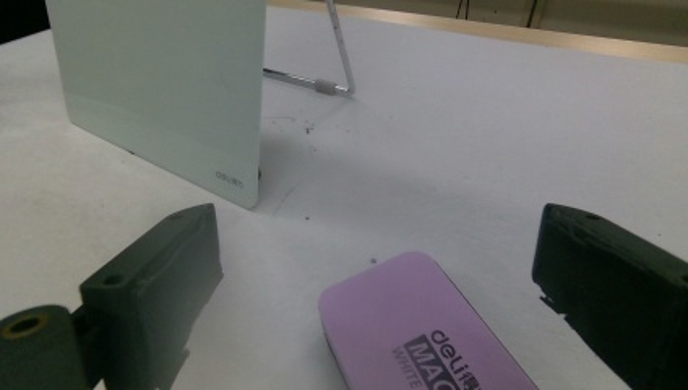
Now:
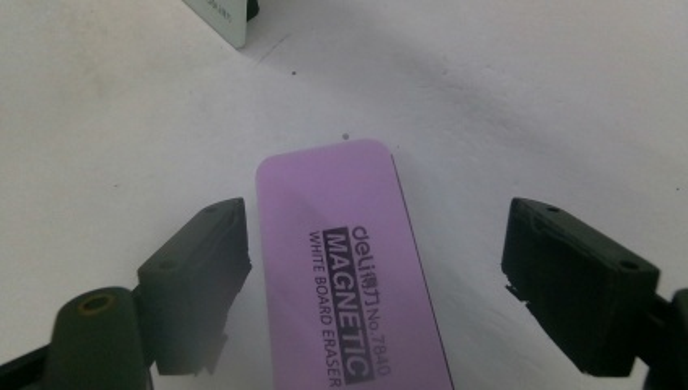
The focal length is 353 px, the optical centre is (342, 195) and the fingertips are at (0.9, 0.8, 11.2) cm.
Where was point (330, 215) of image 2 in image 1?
[403, 328]
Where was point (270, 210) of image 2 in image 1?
[345, 339]
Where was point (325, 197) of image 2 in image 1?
[392, 312]
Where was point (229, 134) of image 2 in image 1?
[263, 284]
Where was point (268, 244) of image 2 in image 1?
[357, 374]
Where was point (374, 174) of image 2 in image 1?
[426, 280]
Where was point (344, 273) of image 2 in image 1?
[442, 381]
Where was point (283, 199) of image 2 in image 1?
[354, 324]
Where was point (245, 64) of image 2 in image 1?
[260, 220]
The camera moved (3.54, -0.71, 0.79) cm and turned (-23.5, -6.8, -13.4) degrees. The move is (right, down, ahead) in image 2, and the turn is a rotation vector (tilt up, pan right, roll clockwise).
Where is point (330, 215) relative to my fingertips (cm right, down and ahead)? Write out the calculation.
In image 1: (403, 328)
Lens distortion: small
Corrected for the turn = (403, 328) rotated by (23.5, 6.8, 13.4) degrees = (427, 194)
Disparity in x = 427 − 330 = 97 px
Pixels from centre = 427 − 342 = 85 px
Depth = (focal length × move right − pixels from centre × move ahead) / disparity = (353 × 3.54 − 85 × 0.79) / 97 = (1249.62 − 67.15) / 97 = 1182.47 / 97 = 12.2 cm
Right of the camera = (x − centre x) × depth / focal length = (330 − 342) × 12.2 / 353 = -0.4 cm
Down from the camera = (y − centre y) × depth / focal length = (215 − 195) × 12.2 / 353 = 0.7 cm
From the fingertips = (right, down, depth) − fingertips = (-0.4, 0.7, 12.2) − (0.9, 0.8, 11.2) = (-1.3, -0.1, 1.0) cm
If I closed now, would that point be between the fingertips? maybe
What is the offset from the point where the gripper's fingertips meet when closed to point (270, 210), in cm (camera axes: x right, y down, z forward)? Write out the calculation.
In image 1: (345, 339)
Lens distortion: small
Corrected for the turn = (345, 339) rotated by (23.5, 6.8, 13.4) degrees = (371, 190)
Disparity in x = 371 − 270 = 101 px
Pixels from centre = 371 − 342 = 29 px
Depth = (focal length × move right − pixels from centre × move ahead) / disparity = (353 × 3.54 − 29 × 0.79) / 101 = (1249.62 − 22.91) / 101 = 1226.71 / 101 = 12.1 cm
Right of the camera = (x − centre x) × depth / focal length = (270 − 342) × 12.1 / 353 = -2.5 cm
Down from the camera = (y − centre y) × depth / focal length = (210 − 195) × 12.1 / 353 = 0.5 cm
From the fingertips = (right, down, depth) − fingertips = (-2.5, 0.5, 12.1) − (0.9, 0.8, 11.2) = (-3.4, -0.3, 0.9) cm
If I closed now, would that point be between the fingertips? maybe
